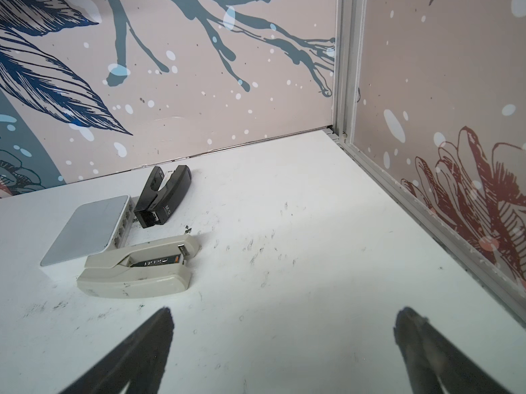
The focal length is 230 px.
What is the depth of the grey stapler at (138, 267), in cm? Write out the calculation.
True span ≈ 5.0 cm
Opposite edges: (134, 245), (144, 297)
Span in pixels = √((144 - 134)² + (297 - 245)²) = 53 px
Distance from the camera = focal length × true span / span in pixels = 230 × 5.0 / 53 = 21.7 cm
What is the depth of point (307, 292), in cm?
21.6
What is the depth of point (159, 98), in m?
0.415
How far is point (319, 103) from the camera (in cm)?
50.0
